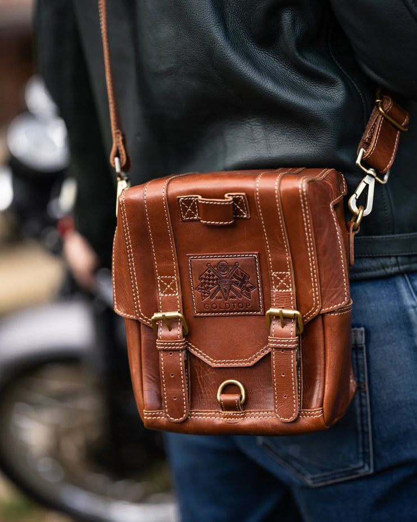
Prompt: Work out how far the leather flap at (233,257) is from the camera's viewpoint. (Unit: mm) Answer in a sentence.
Response: The camera is 805 millimetres from the leather flap at (233,257).

Prompt: Checking: how far is the jean back pocket at (333,442) from my camera right now? (Unit: mm) Tell me briefly.
Response: Depth: 859 millimetres.

Prompt: depth from camera for pixel (205,118)
(Unit: mm) Tell me briefly.
Response: 855 millimetres from the camera.

Prompt: Guess how far the brass buckle at (167,319) is from the lens. (Unit: mm) Tell me briefly.
Response: 831 millimetres from the camera.

